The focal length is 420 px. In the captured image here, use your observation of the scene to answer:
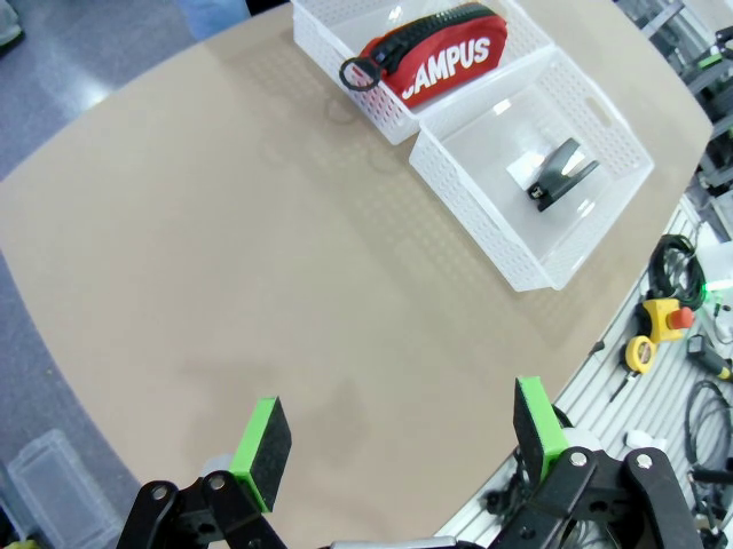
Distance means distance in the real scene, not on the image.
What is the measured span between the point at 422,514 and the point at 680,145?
2.555 ft

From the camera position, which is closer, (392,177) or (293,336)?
(293,336)

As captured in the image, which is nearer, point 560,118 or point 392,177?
point 392,177

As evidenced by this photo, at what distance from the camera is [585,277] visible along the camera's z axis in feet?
1.56

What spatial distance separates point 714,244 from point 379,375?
88.3 cm

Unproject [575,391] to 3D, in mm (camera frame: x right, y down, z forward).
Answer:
(329, 176, 591)

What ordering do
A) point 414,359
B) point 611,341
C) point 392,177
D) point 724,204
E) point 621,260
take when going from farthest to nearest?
point 724,204
point 611,341
point 621,260
point 392,177
point 414,359

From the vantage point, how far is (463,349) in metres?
0.42

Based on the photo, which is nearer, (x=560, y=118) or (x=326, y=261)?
(x=326, y=261)

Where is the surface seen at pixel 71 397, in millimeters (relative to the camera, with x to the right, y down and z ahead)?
(-962, 375, 1062)

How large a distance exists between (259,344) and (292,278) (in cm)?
7.1

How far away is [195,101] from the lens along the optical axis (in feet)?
1.34

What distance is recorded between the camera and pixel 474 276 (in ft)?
1.44

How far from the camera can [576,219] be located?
1.609 ft

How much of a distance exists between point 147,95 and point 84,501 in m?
1.28

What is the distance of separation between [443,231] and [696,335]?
2.133 ft

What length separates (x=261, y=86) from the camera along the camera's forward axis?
1.408ft

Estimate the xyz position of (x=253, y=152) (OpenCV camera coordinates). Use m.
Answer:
(-0.121, -0.135, 0.410)

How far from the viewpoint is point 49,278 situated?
13.09 inches

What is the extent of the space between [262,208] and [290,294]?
3.58 inches

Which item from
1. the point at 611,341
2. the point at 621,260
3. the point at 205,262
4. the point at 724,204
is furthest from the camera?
the point at 724,204

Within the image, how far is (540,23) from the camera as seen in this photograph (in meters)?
0.58

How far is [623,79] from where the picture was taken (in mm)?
607
